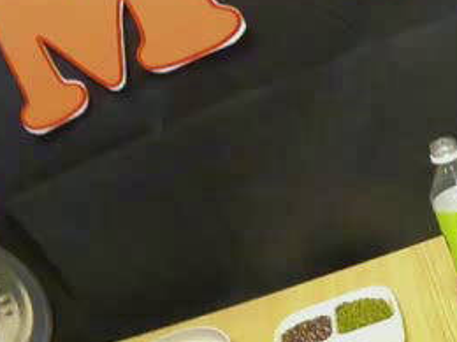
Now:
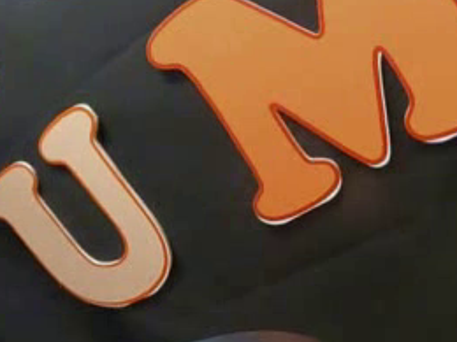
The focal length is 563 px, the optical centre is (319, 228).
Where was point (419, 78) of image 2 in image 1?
[150, 21]
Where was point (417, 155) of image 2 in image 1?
[146, 82]
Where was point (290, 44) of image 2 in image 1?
out of view
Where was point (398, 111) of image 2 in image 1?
[133, 46]
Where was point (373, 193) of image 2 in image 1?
[114, 112]
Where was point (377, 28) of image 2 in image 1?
out of view
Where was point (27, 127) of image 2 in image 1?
out of view
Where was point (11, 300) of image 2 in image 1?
out of view
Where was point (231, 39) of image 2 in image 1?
out of view
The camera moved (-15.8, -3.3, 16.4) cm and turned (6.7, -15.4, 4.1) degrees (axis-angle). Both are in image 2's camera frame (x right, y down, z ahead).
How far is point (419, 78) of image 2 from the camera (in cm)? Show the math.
Same point in image 1: (150, 21)
Lens distortion: too large to triangulate
Depth by eye ≈ 58.9 cm
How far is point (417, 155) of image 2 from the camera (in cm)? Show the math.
Same point in image 1: (146, 82)
Lens distortion: too large to triangulate
Depth by eye ≈ 62.6 cm
